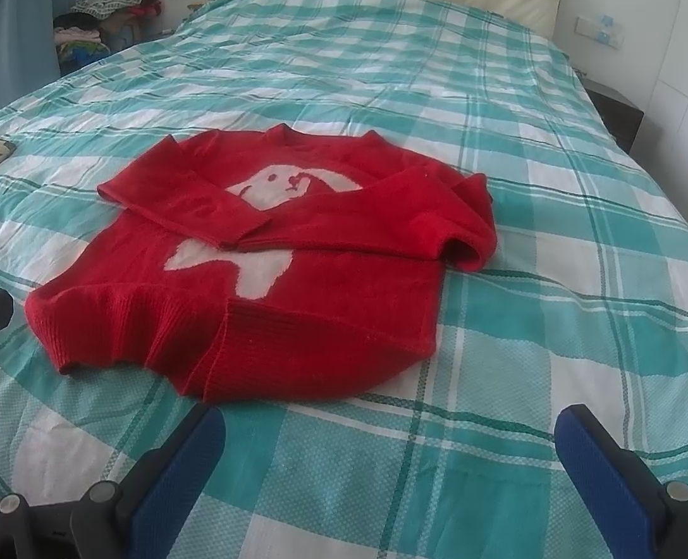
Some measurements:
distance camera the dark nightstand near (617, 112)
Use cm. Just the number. 128.4
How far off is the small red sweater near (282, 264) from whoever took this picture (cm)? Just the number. 33.4
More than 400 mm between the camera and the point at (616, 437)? No.
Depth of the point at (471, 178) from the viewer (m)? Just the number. 0.389
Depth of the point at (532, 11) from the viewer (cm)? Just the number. 126.5
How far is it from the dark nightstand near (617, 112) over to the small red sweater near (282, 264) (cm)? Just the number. 171.9
